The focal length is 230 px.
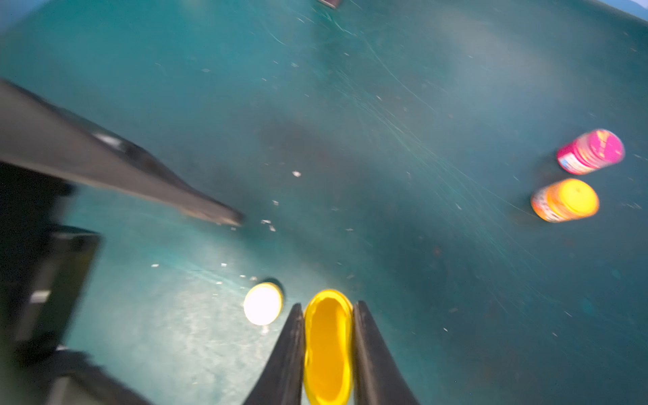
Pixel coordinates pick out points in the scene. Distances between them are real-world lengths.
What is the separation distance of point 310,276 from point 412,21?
13.99 inches

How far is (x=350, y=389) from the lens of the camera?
0.258ft

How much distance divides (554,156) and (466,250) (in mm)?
158

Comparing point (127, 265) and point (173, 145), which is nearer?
point (127, 265)

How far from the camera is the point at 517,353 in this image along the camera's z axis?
20.9 centimetres

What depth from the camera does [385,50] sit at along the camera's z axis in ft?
1.034

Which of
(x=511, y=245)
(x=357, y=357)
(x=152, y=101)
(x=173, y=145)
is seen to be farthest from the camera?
(x=152, y=101)

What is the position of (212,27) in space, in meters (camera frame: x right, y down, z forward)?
(-0.165, -0.223, 0.333)

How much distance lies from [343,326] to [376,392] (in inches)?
1.10

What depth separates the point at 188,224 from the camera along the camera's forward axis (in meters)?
0.249

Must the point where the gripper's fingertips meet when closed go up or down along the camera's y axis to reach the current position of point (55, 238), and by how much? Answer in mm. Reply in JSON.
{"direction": "up", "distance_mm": 31}

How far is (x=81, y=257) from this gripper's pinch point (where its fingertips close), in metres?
0.119

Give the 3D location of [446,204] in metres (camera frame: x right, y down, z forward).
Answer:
(0.134, 0.014, 0.251)

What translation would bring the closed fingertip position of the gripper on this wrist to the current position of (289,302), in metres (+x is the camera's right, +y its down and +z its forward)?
(-0.035, 0.052, 0.129)

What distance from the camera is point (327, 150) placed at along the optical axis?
272 millimetres

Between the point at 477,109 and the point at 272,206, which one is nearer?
the point at 272,206

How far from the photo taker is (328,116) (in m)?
0.285

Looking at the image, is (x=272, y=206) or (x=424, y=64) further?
(x=424, y=64)

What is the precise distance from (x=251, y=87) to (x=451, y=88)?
26.1 centimetres

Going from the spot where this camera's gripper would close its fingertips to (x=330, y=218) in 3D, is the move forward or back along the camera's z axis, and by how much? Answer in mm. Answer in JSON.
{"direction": "forward", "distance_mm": 152}

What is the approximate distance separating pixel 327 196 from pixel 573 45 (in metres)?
0.401

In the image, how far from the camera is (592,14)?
333 mm

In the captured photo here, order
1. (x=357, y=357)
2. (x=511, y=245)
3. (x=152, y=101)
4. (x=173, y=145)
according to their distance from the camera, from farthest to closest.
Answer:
(x=152, y=101) > (x=173, y=145) > (x=511, y=245) > (x=357, y=357)

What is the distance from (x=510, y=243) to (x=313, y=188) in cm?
21.6

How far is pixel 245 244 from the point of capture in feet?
0.793

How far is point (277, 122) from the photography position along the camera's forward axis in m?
0.284

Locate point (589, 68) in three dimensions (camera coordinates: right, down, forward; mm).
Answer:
(357, -153, 304)
